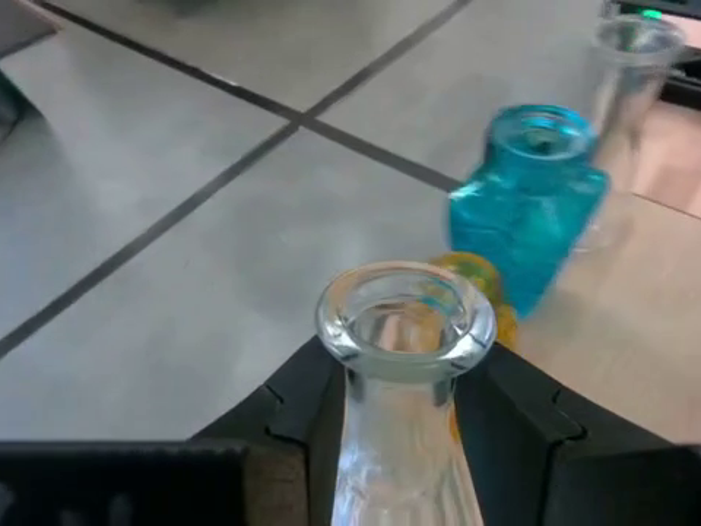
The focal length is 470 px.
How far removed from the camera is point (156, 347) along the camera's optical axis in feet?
4.598

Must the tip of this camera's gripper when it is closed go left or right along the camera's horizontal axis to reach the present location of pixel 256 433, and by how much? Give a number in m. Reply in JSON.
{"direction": "left", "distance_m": 0.024}

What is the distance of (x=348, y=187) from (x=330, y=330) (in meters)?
1.645

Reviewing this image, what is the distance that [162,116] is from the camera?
2.197 meters

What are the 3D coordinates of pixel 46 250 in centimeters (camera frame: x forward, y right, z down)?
(172.4, -110.3, -4.5)

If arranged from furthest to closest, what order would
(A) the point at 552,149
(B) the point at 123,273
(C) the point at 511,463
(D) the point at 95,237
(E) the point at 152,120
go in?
(E) the point at 152,120
(D) the point at 95,237
(B) the point at 123,273
(A) the point at 552,149
(C) the point at 511,463

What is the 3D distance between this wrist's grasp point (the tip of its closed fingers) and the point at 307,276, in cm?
139.0

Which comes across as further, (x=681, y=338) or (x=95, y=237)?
(x=95, y=237)

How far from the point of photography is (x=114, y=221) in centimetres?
177.4

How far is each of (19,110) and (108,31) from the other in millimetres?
819

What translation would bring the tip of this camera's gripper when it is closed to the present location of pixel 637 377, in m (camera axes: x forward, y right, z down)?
(0.161, 0.155, 0.047)

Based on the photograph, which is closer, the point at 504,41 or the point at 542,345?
the point at 542,345

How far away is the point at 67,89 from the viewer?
2483 mm

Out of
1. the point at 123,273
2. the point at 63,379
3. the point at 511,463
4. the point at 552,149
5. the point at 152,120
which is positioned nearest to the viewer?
the point at 511,463

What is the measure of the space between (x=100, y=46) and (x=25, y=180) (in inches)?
46.22

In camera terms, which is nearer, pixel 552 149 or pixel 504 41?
pixel 552 149

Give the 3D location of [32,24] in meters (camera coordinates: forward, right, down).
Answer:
(3.064, -2.042, -1.535)

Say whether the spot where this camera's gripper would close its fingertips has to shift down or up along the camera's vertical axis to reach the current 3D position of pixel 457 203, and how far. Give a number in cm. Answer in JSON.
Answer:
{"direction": "up", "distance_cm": 5.2}

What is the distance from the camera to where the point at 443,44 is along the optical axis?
7.434ft

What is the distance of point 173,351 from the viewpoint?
1386 mm

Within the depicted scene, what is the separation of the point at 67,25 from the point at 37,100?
863 millimetres

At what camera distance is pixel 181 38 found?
2.676 m

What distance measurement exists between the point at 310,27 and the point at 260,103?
0.698 metres

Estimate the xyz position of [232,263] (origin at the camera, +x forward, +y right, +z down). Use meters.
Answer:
(1.564, -0.386, 0.002)

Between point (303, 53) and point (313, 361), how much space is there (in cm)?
255.3

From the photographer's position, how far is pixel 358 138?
1892mm

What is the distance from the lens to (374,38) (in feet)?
7.811
